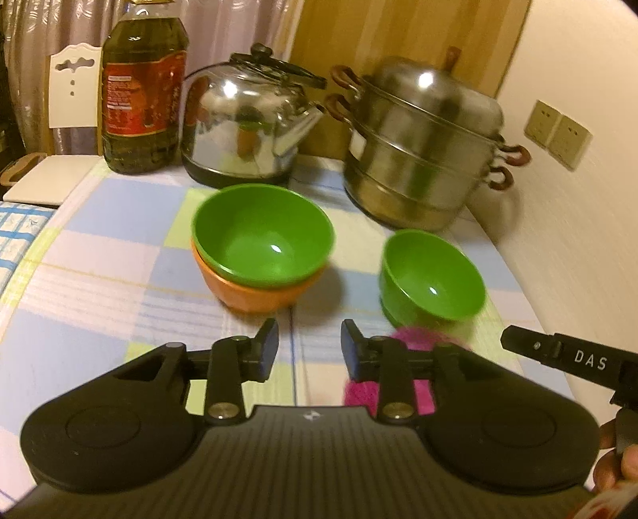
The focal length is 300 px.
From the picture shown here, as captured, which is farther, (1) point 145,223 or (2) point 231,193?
(1) point 145,223

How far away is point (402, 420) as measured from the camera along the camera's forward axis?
0.057 m

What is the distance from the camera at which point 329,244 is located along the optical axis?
305 mm

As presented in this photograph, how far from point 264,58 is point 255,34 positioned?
0.955 metres

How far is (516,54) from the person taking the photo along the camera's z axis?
1.559ft

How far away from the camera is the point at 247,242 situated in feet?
1.182

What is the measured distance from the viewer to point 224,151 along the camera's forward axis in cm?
45.2

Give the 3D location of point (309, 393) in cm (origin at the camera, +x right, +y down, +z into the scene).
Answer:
(-0.2, 14.1, 27.7)

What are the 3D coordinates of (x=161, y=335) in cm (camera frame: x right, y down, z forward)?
(-15.9, 8.7, 27.9)

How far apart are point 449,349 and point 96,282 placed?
0.370 metres

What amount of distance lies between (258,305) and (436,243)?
10.16 inches

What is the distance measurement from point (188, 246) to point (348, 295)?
224 millimetres

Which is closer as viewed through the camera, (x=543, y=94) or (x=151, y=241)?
(x=151, y=241)

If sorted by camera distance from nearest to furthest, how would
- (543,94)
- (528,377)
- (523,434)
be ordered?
1. (523,434)
2. (528,377)
3. (543,94)

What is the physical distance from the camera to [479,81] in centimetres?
54.5

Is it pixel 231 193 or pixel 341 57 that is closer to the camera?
pixel 231 193

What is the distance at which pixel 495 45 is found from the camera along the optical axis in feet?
1.552

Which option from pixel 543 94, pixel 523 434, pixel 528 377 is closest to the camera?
pixel 523 434

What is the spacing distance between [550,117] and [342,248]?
0.521 metres

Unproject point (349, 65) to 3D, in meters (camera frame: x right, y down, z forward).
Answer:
(0.079, -0.387, 0.525)

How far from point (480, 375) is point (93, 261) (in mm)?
412

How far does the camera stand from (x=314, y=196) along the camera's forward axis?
0.538m

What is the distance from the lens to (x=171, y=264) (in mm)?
349
